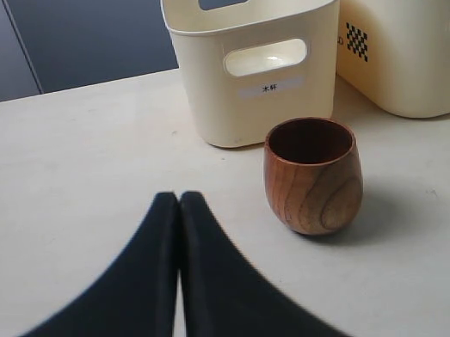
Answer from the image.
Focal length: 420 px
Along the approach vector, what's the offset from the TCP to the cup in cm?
18 cm more.
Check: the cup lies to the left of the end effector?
No.
